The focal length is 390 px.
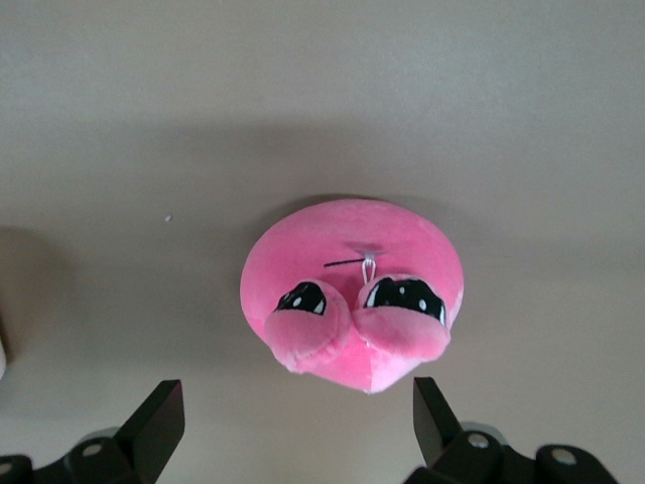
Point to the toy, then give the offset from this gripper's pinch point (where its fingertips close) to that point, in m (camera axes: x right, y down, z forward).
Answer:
(353, 292), offset (0.029, -0.028, 0.088)

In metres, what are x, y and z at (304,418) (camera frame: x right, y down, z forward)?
(-0.024, 0.215, 0.476)

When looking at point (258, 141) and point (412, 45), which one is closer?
point (412, 45)

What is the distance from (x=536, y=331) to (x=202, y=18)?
0.449 metres

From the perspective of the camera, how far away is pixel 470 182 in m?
0.367

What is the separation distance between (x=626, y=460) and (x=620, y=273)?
0.802ft

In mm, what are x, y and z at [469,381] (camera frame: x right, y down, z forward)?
(164, 156, 440)

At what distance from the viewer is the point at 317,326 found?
21.9cm

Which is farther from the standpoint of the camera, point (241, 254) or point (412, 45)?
point (241, 254)

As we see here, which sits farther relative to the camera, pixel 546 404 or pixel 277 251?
pixel 546 404

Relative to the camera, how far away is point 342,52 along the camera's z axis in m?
0.340

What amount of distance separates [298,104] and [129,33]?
0.164 m

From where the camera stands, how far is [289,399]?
1.535 ft

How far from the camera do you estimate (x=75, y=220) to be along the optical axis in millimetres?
413

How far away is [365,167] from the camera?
1.218 ft

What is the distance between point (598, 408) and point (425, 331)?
359mm

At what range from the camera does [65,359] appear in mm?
475

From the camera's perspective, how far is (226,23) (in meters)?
0.339
